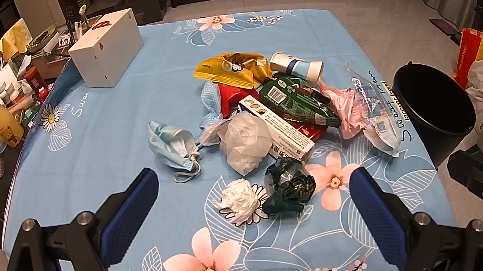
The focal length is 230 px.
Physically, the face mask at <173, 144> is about 9.3 cm in length.
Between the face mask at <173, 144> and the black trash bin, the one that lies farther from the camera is the black trash bin.
